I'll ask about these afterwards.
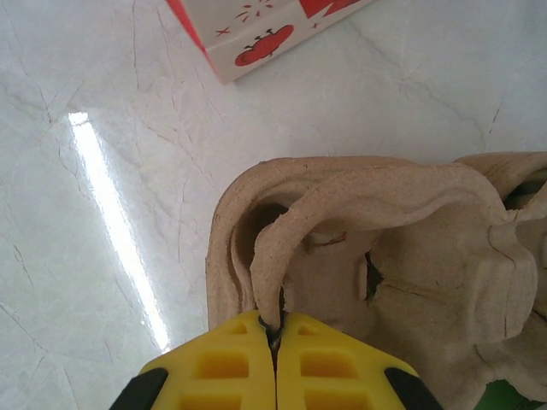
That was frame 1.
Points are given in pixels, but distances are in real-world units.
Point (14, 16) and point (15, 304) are eight inches apart.
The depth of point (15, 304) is ten inches.
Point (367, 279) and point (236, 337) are five inches apart.
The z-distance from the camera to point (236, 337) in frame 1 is three inches.
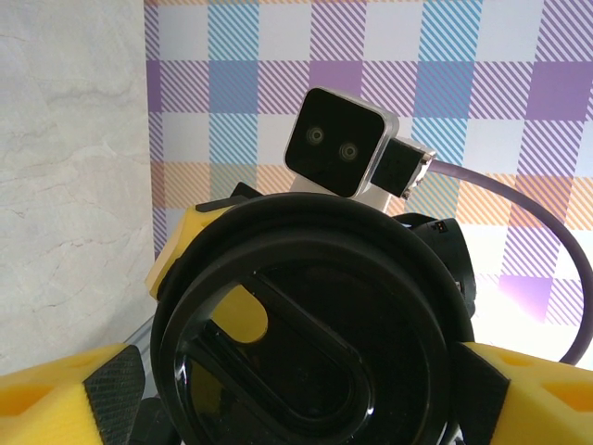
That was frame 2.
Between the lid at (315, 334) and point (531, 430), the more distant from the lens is the lid at (315, 334).
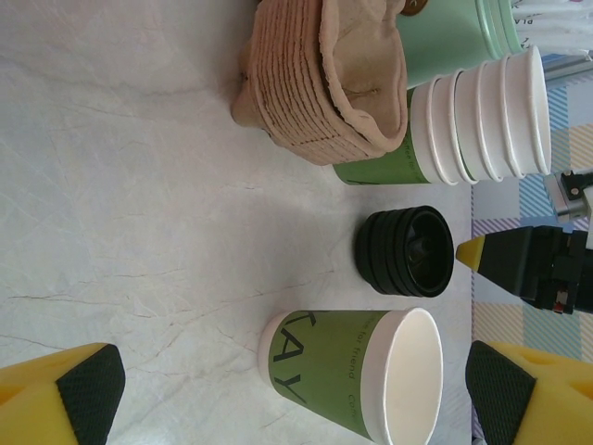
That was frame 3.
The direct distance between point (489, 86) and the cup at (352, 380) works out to eight inches.
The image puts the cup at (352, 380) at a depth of eight inches.
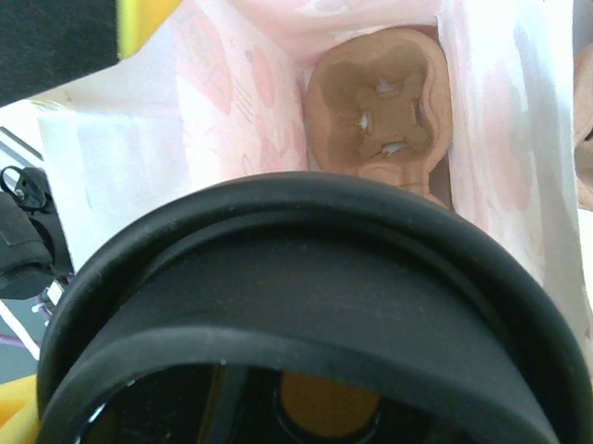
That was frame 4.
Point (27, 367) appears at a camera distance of eighteen inches.
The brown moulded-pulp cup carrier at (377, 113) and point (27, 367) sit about nineteen inches from each other.
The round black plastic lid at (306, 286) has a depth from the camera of two inches.
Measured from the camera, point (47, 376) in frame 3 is three inches away.
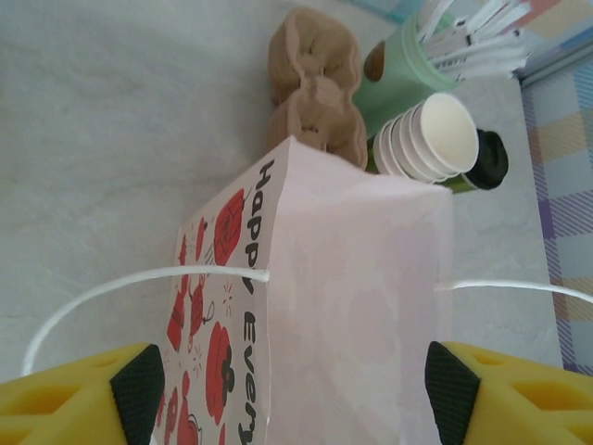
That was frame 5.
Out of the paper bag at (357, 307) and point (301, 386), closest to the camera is the paper bag at (357, 307).
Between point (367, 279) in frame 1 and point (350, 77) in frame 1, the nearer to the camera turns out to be point (367, 279) in frame 1.
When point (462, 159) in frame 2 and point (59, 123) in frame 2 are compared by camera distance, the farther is point (462, 159) in frame 2.
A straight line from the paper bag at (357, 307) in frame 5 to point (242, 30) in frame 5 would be sixteen inches long.
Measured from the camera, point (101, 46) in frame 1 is nine inches away.
